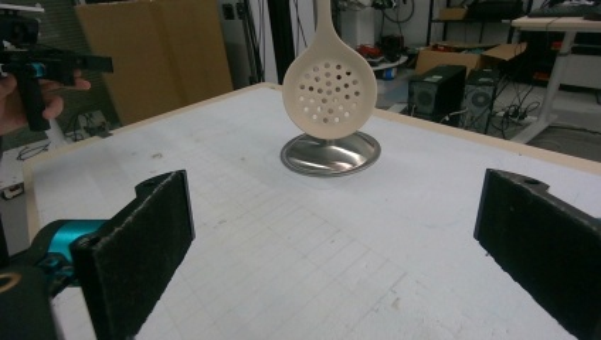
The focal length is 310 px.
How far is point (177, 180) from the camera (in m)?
0.086
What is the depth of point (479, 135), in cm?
45.3
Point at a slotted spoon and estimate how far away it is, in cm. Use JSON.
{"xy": [330, 89], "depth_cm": 33.2}
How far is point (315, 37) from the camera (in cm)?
32.1
